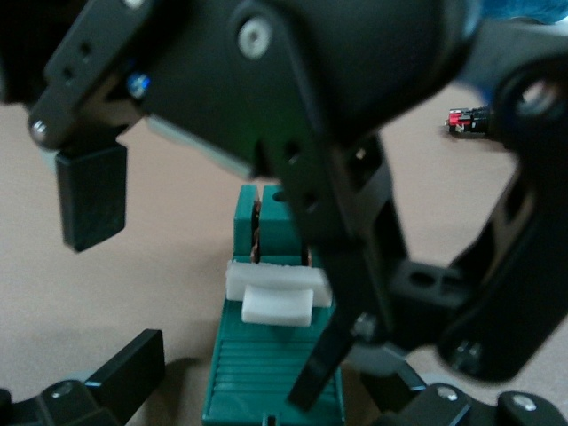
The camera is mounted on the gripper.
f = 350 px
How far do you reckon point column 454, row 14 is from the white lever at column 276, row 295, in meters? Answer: Approximately 0.091 m.
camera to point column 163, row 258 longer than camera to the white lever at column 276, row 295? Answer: Yep.
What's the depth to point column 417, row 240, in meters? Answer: Approximately 0.205 m.
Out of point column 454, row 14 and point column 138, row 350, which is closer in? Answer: Point column 454, row 14.
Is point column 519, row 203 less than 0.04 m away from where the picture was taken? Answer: Nope.
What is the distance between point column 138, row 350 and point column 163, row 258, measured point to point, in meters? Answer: Approximately 0.076 m.
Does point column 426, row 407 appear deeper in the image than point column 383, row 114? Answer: Yep.
